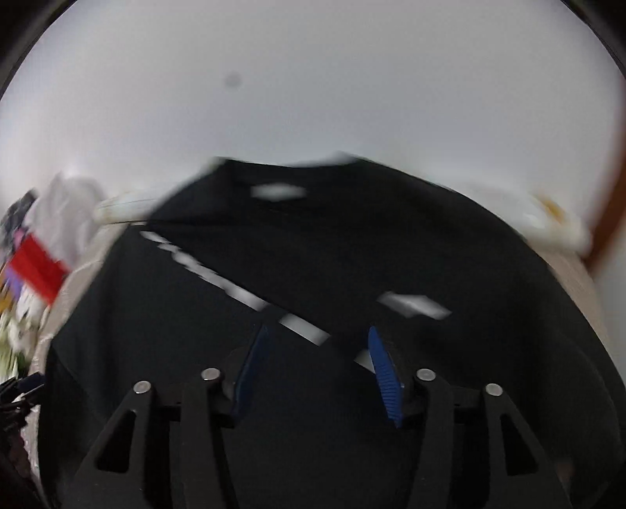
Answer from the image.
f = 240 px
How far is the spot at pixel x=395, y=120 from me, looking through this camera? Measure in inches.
approximately 7.7 in
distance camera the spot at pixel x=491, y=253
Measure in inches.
approximately 7.9 in
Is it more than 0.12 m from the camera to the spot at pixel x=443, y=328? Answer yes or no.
yes
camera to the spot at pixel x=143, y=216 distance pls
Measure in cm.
approximately 29.0 cm
